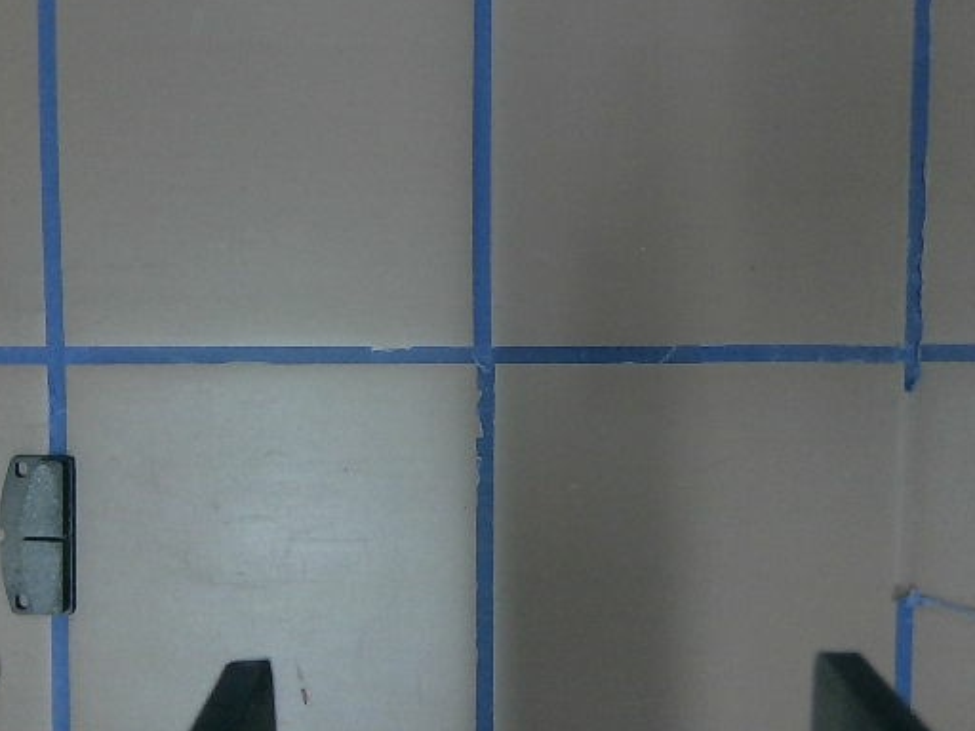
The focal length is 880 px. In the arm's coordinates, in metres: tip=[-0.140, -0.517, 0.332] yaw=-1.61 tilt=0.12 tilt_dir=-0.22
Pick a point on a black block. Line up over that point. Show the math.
Black block: at (37, 533)
Going straight down, the gripper lands at: (485, 459)
Gap right in the image ≈ -0.250 m
Gap up in the image ≈ -0.034 m
Image right, in the arm's axes = (cos(yaw), sin(yaw)) = (cos(-1.61), sin(-1.61)) = (-0.039, -0.999)
Image up, in the arm's axes = (-sin(yaw), cos(yaw)) = (0.999, -0.039)
Move = gap right × image right + gap up × image up = -0.250 × (-0.039, -0.999) + (-0.034) × (0.999, -0.039) = (-0.024, 0.251) m
Target = tip + move = (-0.140, -0.517) + (-0.024, 0.251) = (-0.164, -0.266) m
Length of the move = √((-0.024)² + 0.251²) = 0.252 m
Already lined up (within 0.02 m)? 0.252 ≥ 0.02, so no
